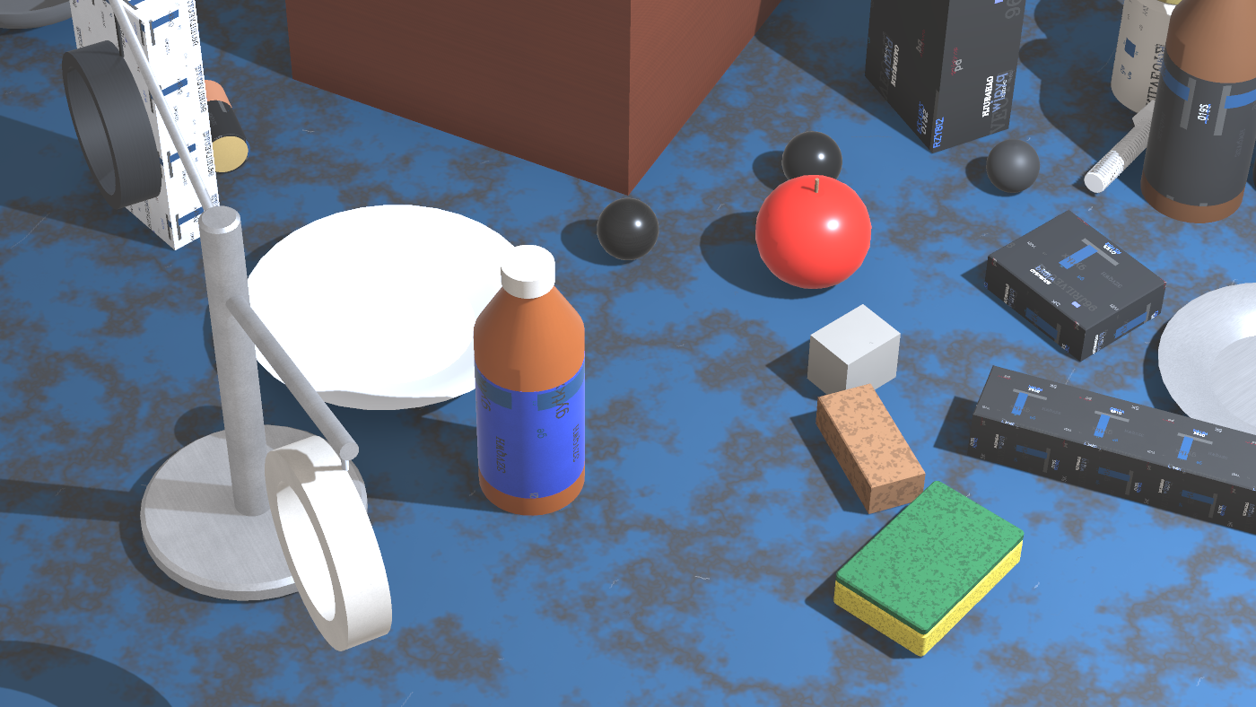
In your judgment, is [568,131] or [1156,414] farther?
[568,131]

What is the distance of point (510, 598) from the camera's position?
1622 millimetres

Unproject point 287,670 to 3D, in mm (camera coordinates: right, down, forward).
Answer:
(-190, 177, 1583)

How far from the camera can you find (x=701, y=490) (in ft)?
5.524

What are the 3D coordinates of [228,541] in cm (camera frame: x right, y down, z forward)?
(-23.0, 10.8, 163.2)

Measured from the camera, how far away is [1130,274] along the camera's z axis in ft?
5.842

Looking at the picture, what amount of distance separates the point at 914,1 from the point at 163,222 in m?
0.509

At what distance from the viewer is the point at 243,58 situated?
1971 millimetres

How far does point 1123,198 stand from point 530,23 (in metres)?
0.409

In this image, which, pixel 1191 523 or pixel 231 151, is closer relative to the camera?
pixel 1191 523

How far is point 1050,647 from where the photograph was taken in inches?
63.00

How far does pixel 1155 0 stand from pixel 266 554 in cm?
69.8

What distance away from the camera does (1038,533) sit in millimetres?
1662

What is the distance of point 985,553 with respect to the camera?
5.301ft

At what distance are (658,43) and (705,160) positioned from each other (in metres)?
0.104

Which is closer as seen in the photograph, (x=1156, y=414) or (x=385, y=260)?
(x=1156, y=414)

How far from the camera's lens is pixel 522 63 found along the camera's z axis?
183.9cm

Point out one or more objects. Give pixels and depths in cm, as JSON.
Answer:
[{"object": "ball", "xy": [1013, 166], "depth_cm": 185.3}]
